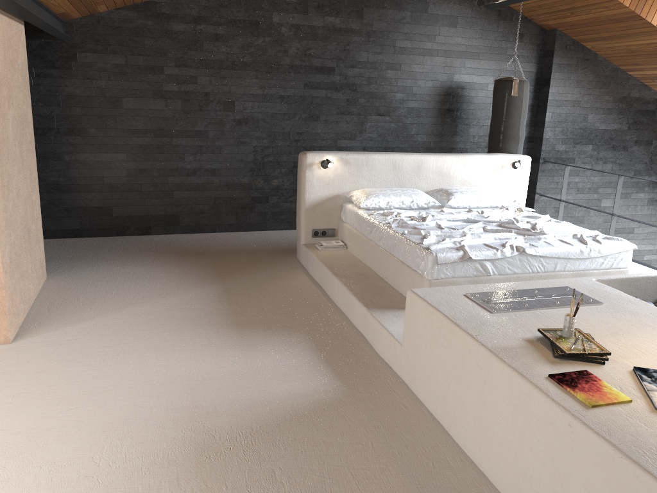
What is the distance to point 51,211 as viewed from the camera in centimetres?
626

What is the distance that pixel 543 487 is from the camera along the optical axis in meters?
2.21

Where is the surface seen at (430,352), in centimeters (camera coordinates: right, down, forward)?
(56, 58, 310)

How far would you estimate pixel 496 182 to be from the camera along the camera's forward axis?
20.4ft

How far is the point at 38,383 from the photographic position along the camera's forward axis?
326 cm

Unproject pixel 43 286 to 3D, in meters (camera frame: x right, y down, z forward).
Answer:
(-2.41, 0.35, 4.83)

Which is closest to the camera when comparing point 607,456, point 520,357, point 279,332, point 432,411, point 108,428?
point 607,456

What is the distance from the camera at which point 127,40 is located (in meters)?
6.07

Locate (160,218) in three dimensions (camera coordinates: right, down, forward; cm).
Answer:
(-196, -31, 665)

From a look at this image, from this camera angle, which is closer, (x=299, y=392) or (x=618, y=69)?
(x=299, y=392)

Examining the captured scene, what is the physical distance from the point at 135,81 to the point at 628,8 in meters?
5.39

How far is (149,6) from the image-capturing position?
19.9 ft

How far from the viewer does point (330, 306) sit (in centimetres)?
464

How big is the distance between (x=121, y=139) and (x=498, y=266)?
4349 mm

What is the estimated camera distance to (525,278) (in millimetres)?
4223

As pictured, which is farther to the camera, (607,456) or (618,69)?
(618,69)

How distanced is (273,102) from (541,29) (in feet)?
12.5

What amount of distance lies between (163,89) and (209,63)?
594 mm

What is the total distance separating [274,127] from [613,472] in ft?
18.4

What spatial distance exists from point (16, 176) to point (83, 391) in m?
1.80

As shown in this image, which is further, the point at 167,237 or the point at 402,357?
the point at 167,237

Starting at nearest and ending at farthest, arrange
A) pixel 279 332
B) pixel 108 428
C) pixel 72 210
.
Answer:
pixel 108 428 < pixel 279 332 < pixel 72 210

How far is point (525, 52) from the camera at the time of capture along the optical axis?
7630 mm
